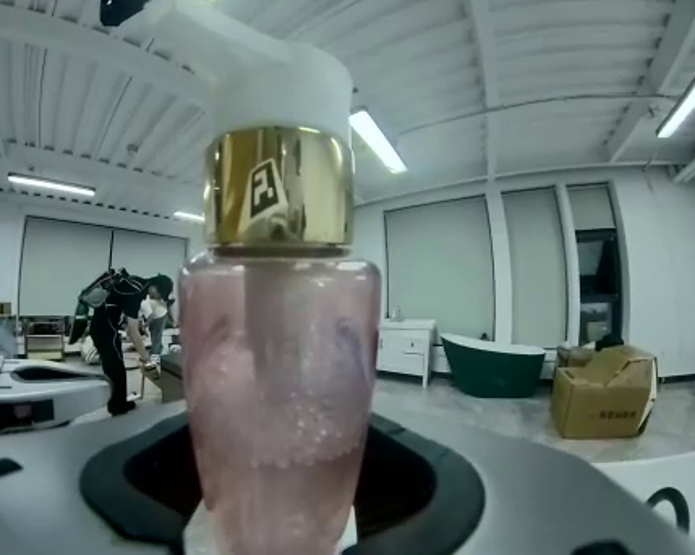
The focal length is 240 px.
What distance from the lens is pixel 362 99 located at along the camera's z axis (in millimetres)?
1879

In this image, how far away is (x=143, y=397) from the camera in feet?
6.10

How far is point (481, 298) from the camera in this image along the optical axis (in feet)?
10.46

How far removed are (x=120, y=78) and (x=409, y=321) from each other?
4064mm

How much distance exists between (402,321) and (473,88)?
278.3 cm

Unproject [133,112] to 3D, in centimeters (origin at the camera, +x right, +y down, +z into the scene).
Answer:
(-178.4, -152.8, 138.1)

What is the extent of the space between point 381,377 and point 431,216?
2.35m

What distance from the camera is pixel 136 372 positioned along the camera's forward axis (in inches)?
96.59

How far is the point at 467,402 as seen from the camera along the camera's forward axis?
7.973ft

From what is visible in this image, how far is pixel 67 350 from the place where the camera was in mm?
2343

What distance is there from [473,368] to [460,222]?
1.89 m

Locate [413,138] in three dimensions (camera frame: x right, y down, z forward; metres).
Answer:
(0.762, -1.473, 2.480)

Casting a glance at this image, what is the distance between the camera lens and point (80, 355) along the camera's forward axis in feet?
8.18

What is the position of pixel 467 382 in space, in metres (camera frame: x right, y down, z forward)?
(1.405, 1.167, 2.649)

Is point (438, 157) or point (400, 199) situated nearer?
point (438, 157)

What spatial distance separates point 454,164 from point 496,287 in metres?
1.63

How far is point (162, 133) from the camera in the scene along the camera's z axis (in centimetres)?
178.1

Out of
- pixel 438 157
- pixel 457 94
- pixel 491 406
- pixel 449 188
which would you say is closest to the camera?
pixel 457 94

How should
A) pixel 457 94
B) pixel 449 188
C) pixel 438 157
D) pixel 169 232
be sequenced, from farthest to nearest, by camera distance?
pixel 169 232 → pixel 449 188 → pixel 438 157 → pixel 457 94

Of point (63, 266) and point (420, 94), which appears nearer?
point (420, 94)

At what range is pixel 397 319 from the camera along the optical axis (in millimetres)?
3455

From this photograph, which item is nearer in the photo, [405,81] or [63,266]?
[405,81]

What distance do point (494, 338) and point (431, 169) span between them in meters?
2.32
